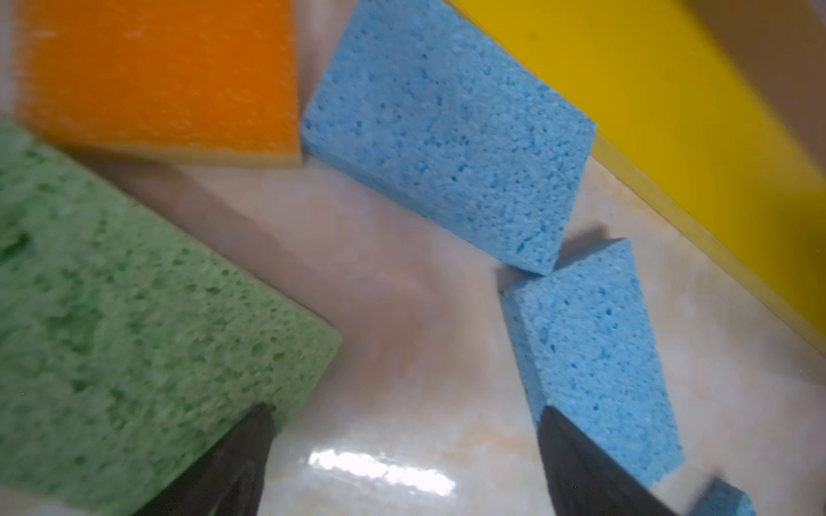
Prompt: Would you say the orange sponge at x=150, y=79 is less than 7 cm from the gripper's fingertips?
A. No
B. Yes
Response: A

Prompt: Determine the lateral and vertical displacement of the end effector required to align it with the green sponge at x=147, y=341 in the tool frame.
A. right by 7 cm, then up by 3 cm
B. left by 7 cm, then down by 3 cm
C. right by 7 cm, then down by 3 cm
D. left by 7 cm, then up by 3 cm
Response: D

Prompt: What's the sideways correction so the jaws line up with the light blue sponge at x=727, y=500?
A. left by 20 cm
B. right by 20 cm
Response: B

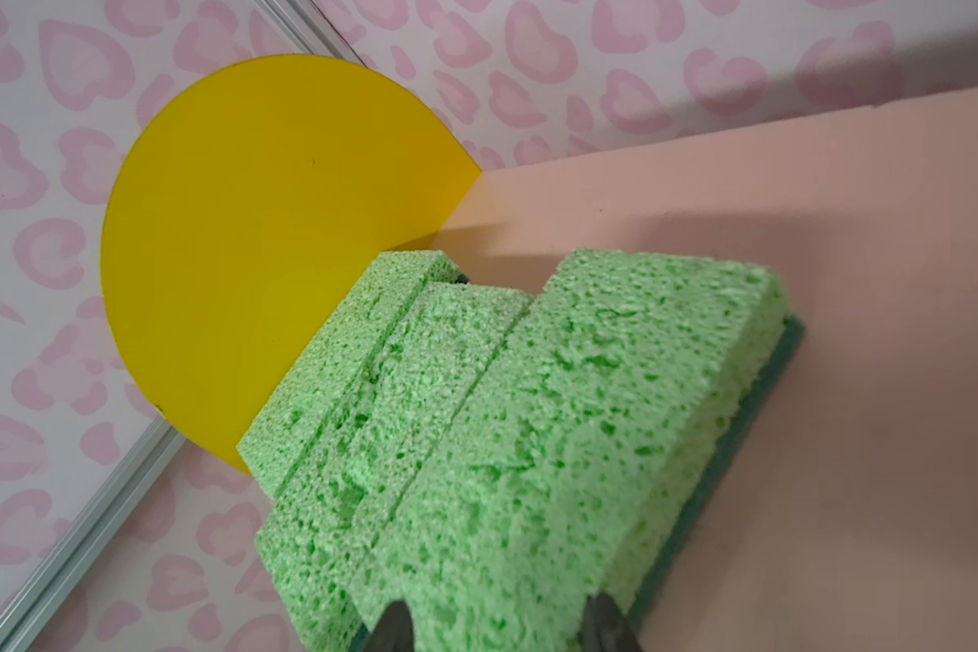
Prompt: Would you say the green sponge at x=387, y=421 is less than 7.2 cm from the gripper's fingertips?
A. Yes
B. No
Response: B

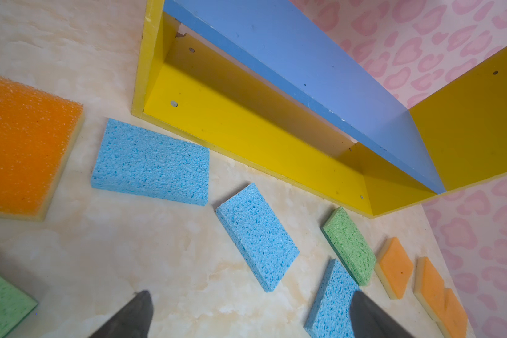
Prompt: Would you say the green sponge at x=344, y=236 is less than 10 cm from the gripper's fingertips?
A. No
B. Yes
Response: A

